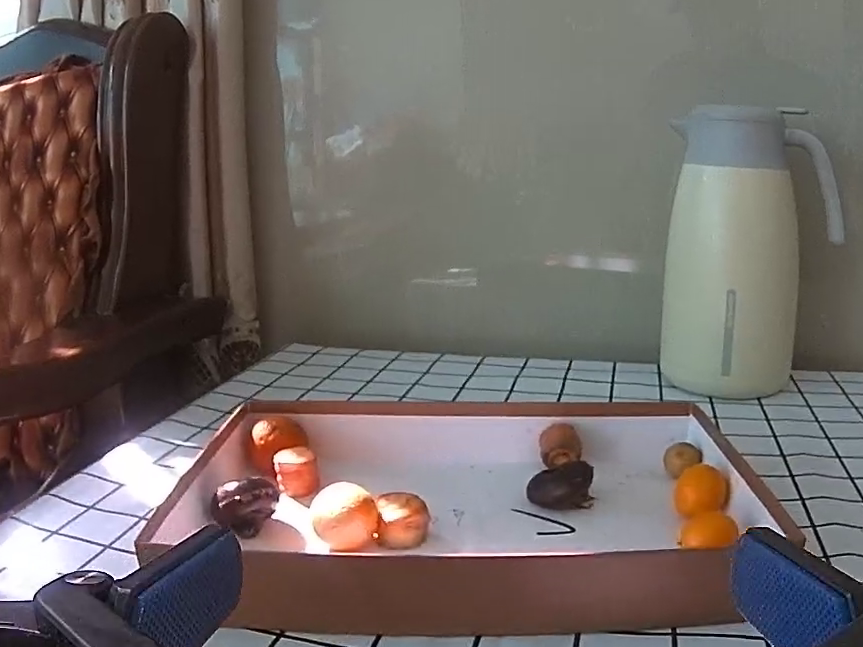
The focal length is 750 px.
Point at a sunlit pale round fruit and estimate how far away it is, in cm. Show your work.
Location: (342, 512)
Endpoints: (311, 516), (378, 516)
Size in pixels = 378 - 311 = 67 px
Real size ~ 3.8 cm
Distance from the camera = focal length * real size / size in pixels = 750 * 3.8 / 67 = 42.5 cm
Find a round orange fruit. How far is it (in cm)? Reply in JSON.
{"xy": [692, 526], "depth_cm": 40.3}
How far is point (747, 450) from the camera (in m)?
0.565
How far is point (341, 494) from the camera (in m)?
0.418
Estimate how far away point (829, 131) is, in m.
0.730
